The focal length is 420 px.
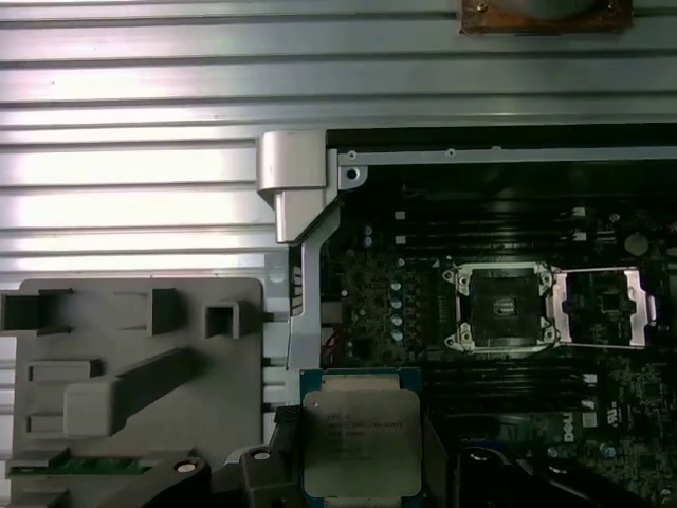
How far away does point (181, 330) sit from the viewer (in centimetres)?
37.1

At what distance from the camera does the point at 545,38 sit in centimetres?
38.9

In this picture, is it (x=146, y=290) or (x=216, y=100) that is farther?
(x=216, y=100)

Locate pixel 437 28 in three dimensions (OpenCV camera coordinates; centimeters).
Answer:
(9.5, -21.6, 39.0)

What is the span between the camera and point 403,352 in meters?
0.351

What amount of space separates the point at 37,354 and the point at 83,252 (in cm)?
9.7

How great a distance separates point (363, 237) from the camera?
1.167 ft

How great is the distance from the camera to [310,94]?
15.27 inches

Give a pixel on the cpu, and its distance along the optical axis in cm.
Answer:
(361, 442), 15.0 cm

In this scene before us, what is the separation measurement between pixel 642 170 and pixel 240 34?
0.346m

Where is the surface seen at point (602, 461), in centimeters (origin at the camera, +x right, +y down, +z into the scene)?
(22.1, 16.9, 34.4)

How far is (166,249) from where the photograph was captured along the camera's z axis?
382 millimetres

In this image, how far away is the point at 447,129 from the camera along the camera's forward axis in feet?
0.688

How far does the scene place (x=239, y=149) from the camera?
0.385 meters

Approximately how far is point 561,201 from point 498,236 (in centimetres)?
6.1

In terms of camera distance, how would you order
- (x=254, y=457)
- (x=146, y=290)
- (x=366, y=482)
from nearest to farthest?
(x=254, y=457)
(x=366, y=482)
(x=146, y=290)

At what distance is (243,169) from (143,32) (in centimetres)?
16.6

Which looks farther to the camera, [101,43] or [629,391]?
[101,43]
